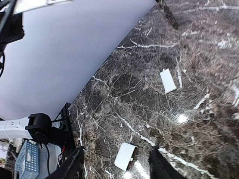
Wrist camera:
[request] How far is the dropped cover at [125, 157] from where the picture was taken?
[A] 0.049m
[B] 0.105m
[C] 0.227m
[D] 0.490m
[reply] C
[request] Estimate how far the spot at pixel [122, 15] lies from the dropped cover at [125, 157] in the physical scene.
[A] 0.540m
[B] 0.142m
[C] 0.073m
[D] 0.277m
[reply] A
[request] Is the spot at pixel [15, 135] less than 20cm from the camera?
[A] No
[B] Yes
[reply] A
